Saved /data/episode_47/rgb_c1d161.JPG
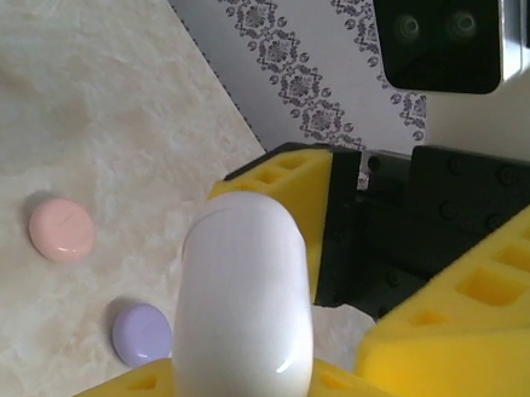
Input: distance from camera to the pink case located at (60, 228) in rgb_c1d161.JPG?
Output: Around 325 mm.
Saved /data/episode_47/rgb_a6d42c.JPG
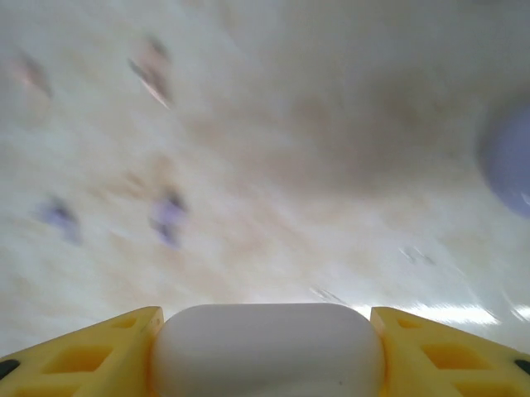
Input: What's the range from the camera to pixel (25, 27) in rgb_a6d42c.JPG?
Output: Depth: 223 mm.
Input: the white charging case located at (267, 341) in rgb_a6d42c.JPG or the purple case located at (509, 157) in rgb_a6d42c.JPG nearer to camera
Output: I'd say the white charging case.
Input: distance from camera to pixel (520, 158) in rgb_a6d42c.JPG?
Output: Depth: 139 mm.
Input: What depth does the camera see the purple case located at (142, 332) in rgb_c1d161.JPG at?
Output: It's 339 mm away.
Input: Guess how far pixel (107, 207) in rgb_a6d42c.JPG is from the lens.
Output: It's roughly 226 mm from the lens.
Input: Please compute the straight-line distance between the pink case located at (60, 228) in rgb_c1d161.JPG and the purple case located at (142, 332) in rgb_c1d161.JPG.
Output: About 95 mm apart.
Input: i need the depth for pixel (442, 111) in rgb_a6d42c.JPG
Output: Roughly 146 mm from the viewpoint.
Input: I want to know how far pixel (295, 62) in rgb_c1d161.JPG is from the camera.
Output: Depth: 699 mm.
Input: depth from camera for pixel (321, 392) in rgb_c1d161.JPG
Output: Somewhere near 74 mm.
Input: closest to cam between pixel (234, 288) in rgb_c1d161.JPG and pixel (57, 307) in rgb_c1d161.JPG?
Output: The nearer one is pixel (234, 288) in rgb_c1d161.JPG.
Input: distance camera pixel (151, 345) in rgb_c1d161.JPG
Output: About 341 mm.
